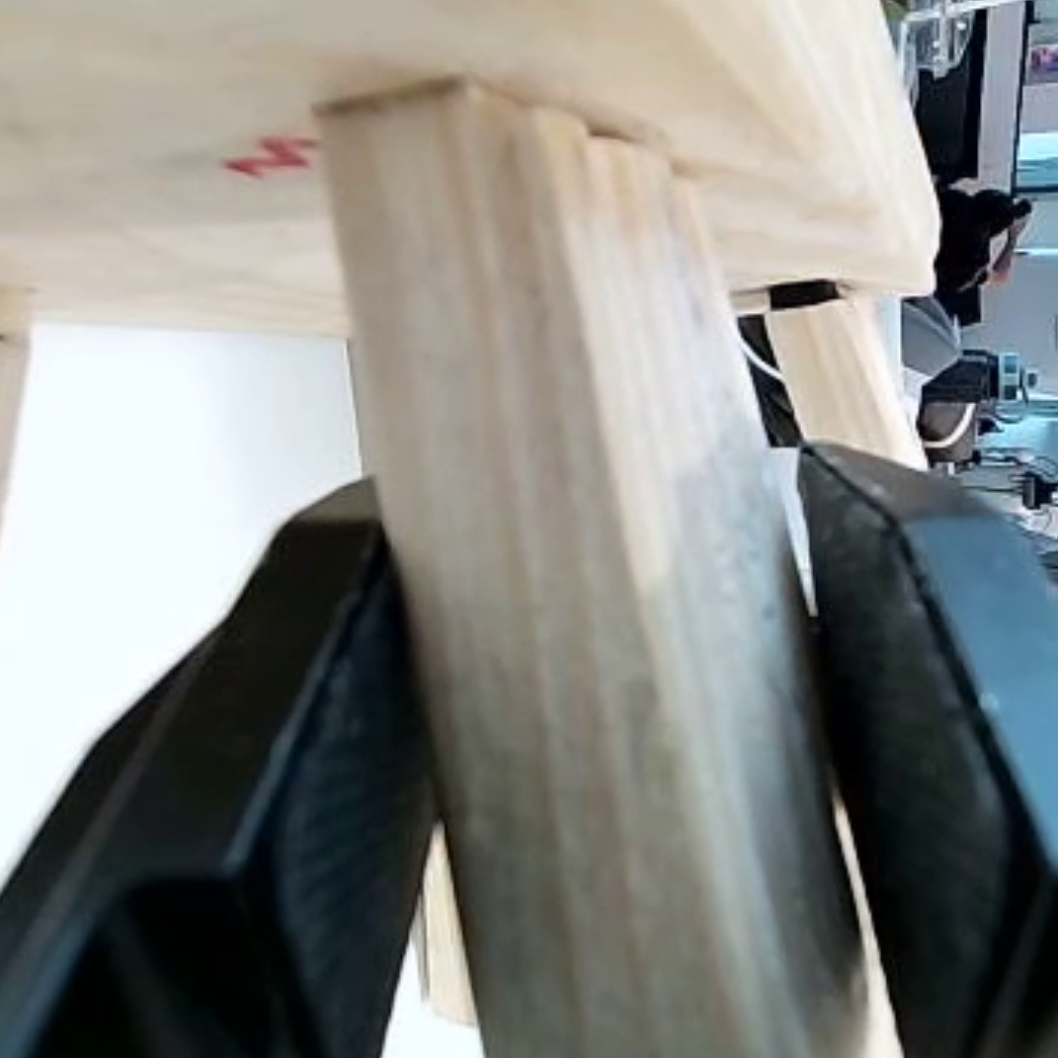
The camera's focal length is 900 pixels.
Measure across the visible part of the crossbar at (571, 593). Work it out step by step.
Real size ≈ 3.1 cm
Opposite edges: (414, 624), (786, 551)
Apparent size = sqrt((786 - 414)^2 + (624 - 551)^2) = 379 px
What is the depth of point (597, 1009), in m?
0.063
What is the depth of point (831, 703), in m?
0.076
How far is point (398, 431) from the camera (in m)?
0.067
